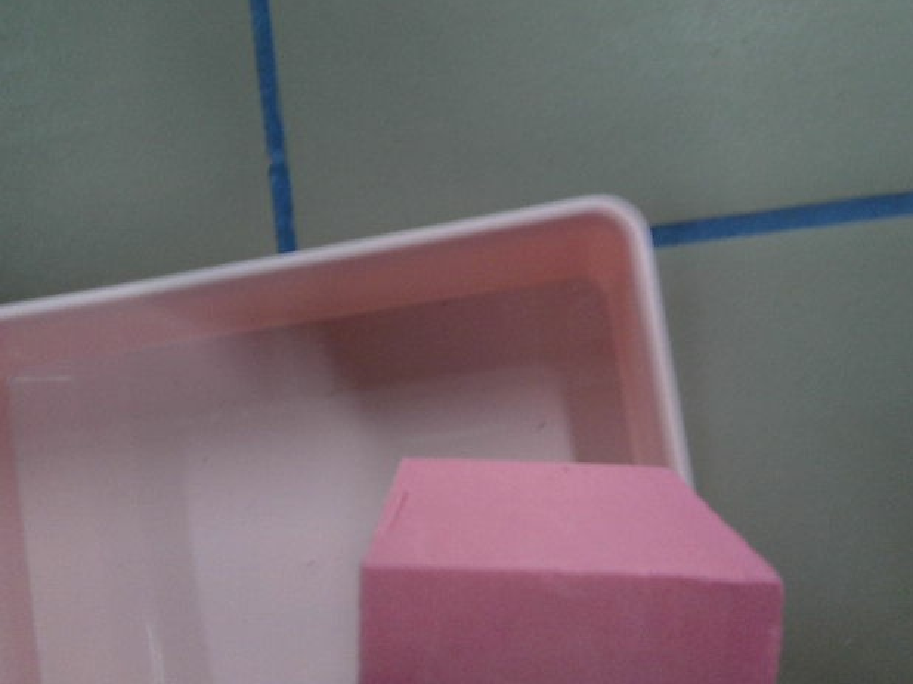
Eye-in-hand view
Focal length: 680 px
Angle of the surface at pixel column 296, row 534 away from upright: 90°
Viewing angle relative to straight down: 12°
